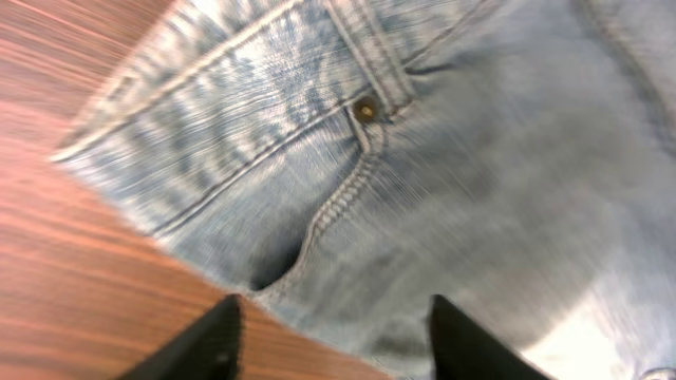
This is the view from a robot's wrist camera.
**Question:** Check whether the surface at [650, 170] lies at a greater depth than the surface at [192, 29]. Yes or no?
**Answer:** yes

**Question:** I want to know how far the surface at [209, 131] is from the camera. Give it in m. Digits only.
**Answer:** 0.13

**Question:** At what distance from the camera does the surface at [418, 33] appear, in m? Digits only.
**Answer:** 0.13

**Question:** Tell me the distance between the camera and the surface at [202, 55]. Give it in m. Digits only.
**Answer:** 0.12

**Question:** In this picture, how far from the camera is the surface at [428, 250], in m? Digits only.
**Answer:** 0.17

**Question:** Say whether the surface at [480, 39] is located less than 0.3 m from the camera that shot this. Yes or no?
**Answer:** yes

